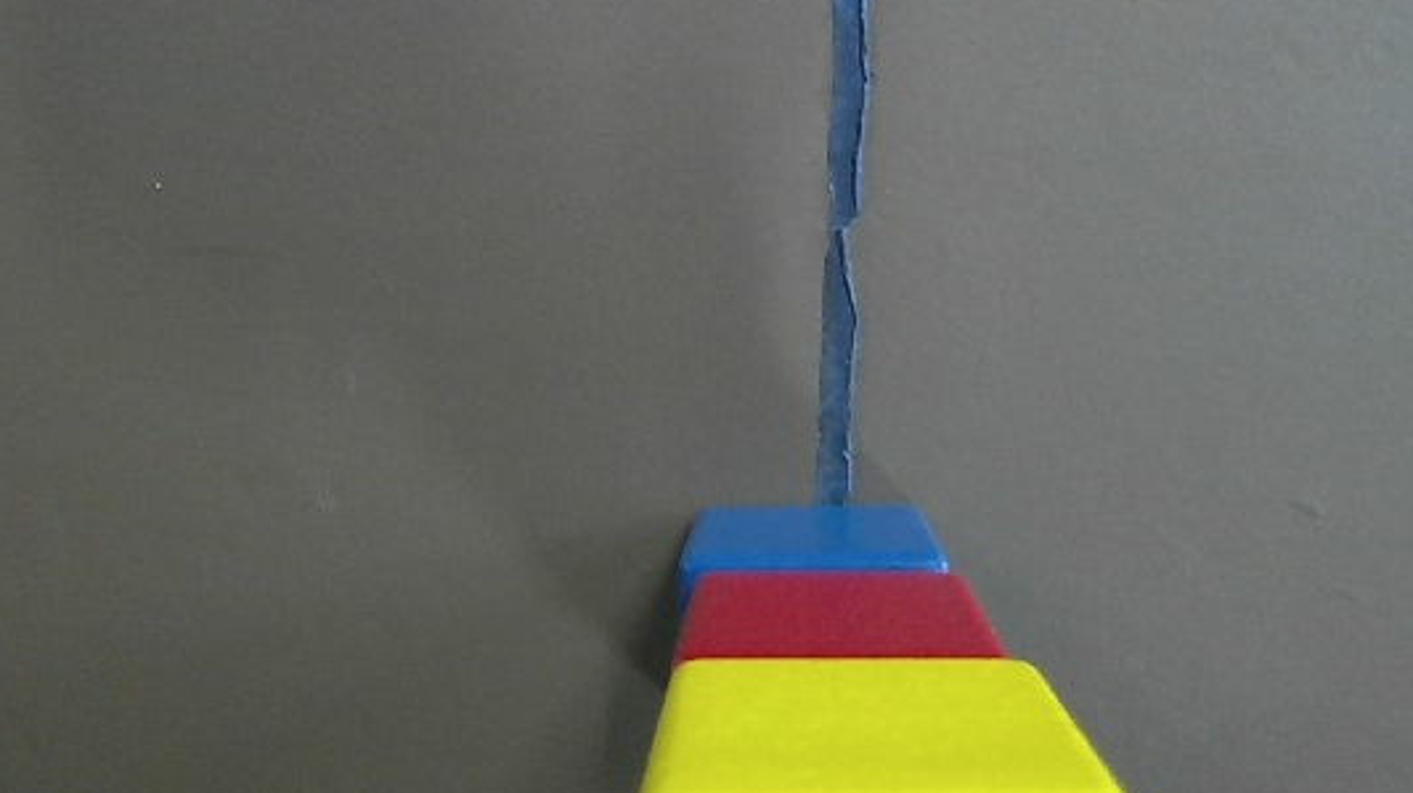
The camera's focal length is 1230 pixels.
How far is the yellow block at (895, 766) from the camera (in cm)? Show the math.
True span ≈ 5.2 cm
Edges: (650, 766), (1104, 766)
Apparent span = 1104 − 650 = 454 px
Depth = focal length × true span ÷ apparent span = 1230 × 5.2 ÷ 454 = 14.1 cm
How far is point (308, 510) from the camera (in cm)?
27.8
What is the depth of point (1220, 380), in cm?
28.0
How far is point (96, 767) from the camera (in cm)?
27.7
